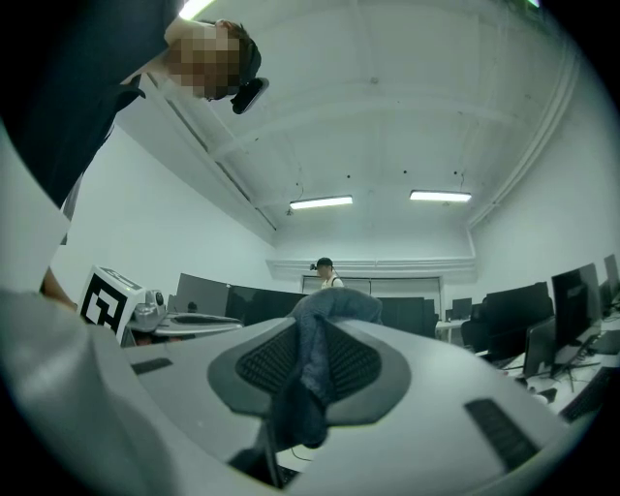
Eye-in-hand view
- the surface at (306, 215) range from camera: 148 in.
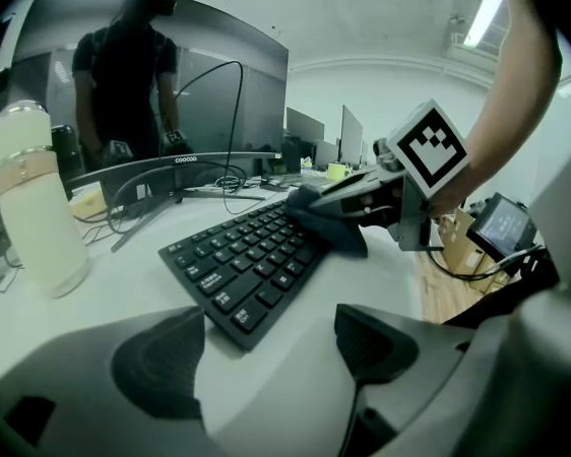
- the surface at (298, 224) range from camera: 8 in.
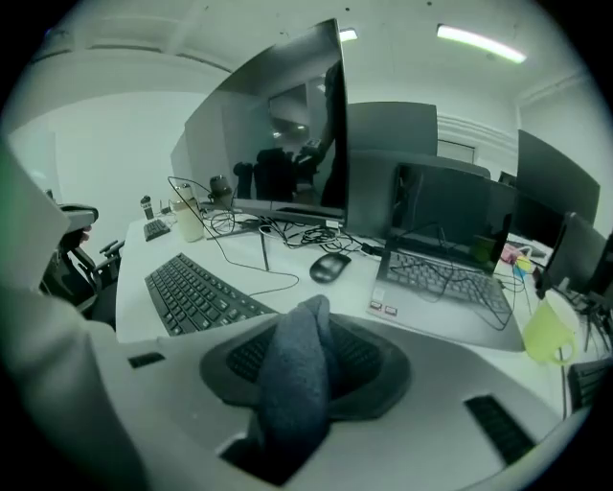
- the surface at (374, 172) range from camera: 13 in.
